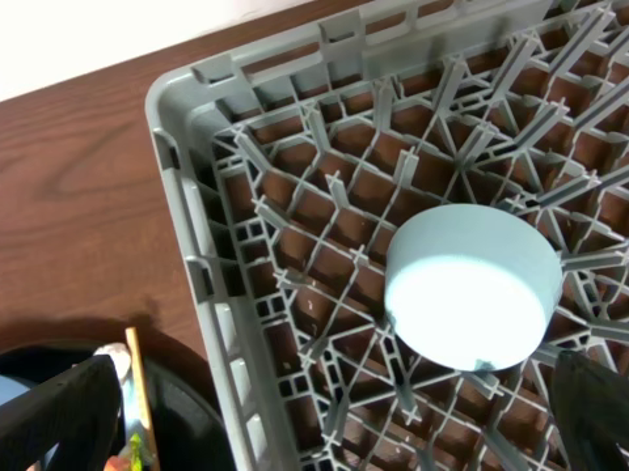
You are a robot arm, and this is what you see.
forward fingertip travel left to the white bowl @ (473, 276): 0.14 m
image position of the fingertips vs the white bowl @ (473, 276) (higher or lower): lower
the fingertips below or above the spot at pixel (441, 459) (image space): above
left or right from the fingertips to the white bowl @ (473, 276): right
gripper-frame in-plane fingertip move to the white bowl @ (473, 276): right by 0.08 m and down by 0.05 m
